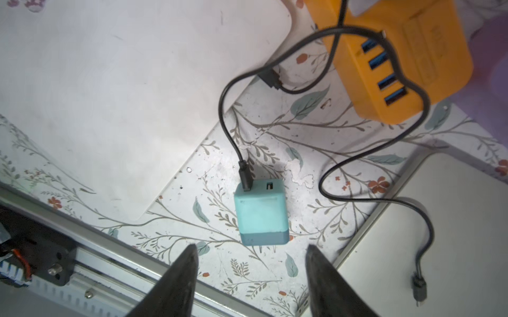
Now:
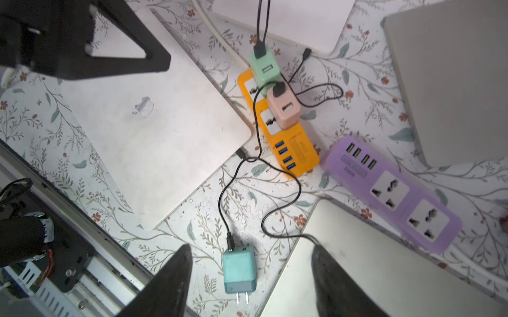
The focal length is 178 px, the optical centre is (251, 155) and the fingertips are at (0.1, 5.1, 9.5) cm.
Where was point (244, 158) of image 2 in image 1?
[277, 85]
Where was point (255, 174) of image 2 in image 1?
[298, 115]
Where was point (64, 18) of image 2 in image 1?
out of view
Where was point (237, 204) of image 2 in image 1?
[269, 169]
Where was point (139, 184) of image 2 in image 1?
[92, 155]
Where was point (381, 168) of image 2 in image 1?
out of view
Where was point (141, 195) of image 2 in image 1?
[103, 171]
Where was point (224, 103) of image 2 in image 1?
out of view
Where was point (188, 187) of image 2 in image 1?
[178, 152]
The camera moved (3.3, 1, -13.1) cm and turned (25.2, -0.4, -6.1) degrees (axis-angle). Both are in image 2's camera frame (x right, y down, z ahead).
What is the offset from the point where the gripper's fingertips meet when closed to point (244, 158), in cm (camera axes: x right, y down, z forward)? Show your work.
Match in image 1: (277, 85)
Lens distortion: small
With the camera's turn undone = (277, 85) rotated by (-25.2, 0.4, 6.1) degrees = (279, 169)
Shift in x = 279 - 244 = 35 px
Pixels from centre = 279 - 251 = 28 px
Depth = (focal length * move right - pixels from centre * move ahead) / shift = (178 * 3.3 - 28 * (-13.1)) / 35 = (587.4 - (-366.8)) / 35 = 954.2 / 35 = 27.3 cm
Right of the camera = (x - centre x) * depth / focal length = (244 - 251) * 27.3 / 178 = -1.1 cm
Down from the camera = (y - centre y) * depth / focal length = (158 - 155) * 27.3 / 178 = 0.5 cm
From the fingertips = (right, down, depth) - fingertips = (-1.1, 0.5, 27.3) - (0.1, 5.1, 9.5) = (-1.2, -4.6, 17.8) cm
Between the fingers? no
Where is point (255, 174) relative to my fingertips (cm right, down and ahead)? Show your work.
Match in image 1: (298, 115)
Lens distortion: small
With the camera's turn undone = (298, 115) rotated by (-25.2, 0.4, 6.1) degrees = (299, 200)
Shift in x = 299 - 255 = 44 px
Pixels from centre = 299 - 251 = 48 px
Depth = (focal length * move right - pixels from centre * move ahead) / shift = (178 * 3.3 - 48 * (-13.1)) / 44 = (587.4 - (-628.8)) / 44 = 1216.2 / 44 = 27.6 cm
Right of the camera ~ 0.6 cm
Down from the camera ~ 2.8 cm
From the fingertips = (right, down, depth) - fingertips = (0.6, 2.8, 27.6) - (0.1, 5.1, 9.5) = (0.5, -2.3, 18.1) cm
Between the fingers? no
